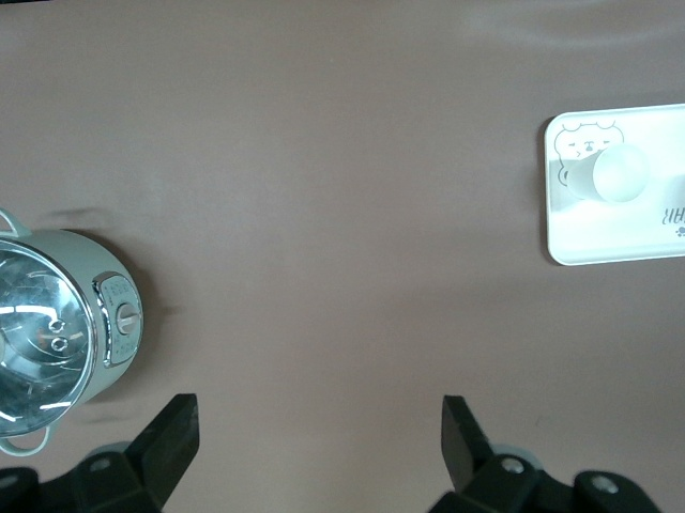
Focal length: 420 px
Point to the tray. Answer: <600, 239>
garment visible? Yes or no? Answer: no
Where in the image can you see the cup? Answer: <613, 173>
